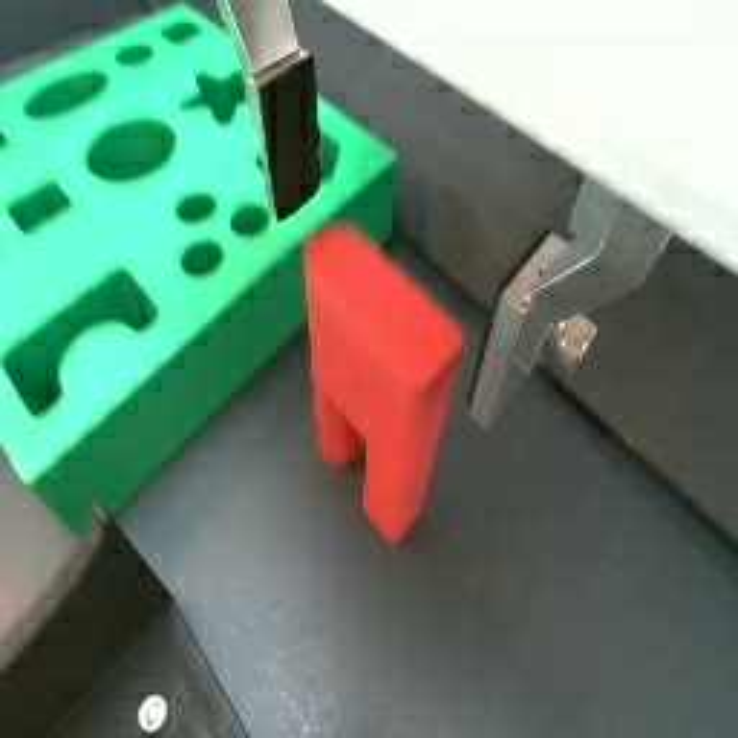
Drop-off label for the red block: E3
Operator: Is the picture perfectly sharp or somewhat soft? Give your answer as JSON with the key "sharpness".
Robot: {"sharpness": "somewhat soft"}
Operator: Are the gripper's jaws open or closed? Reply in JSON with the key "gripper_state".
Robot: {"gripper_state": "open"}
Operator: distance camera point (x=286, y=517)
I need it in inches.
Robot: About 8.7 inches.
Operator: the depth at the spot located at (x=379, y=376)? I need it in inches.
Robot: About 5.9 inches.
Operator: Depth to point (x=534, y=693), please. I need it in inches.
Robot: About 7.5 inches.
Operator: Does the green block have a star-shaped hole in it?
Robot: Yes, there is a star-shaped hole in the top of the green block.
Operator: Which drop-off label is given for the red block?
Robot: The red block's drop-off label is E3.
